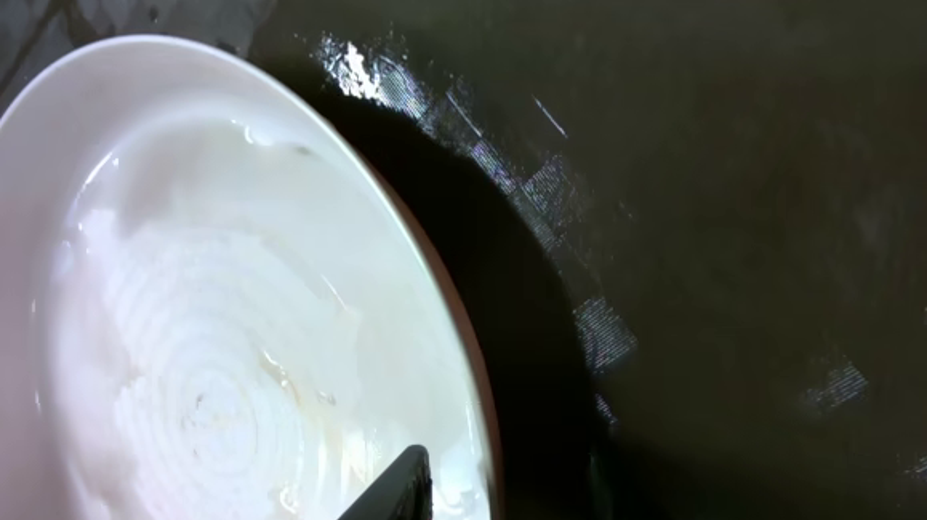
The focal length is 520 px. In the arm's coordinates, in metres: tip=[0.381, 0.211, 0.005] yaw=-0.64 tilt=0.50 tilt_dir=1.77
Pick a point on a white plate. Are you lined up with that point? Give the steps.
White plate: at (136, 82)
Going straight down, the gripper lands at: (529, 445)
Offset right in the image ≈ -0.095 m
Offset up in the image ≈ 0.079 m
Image right, in the arm's axes = (cos(yaw), sin(yaw)) = (cos(-0.64), sin(-0.64)) = (0.802, -0.597)
Image up, in the arm's axes = (-sin(yaw), cos(yaw)) = (0.597, 0.802)
Move = offset right × image right + offset up × image up = -0.095 × (0.802, -0.597) + 0.079 × (0.597, 0.802) = (-0.029, 0.120) m
Goal = tip + move = (0.381, 0.211) + (-0.029, 0.120) = (0.352, 0.331) m
Length of the move = √((-0.029)² + 0.120²) = 0.123 m
Lined up (within 0.02 m)? 0.123 ≥ 0.02, so no
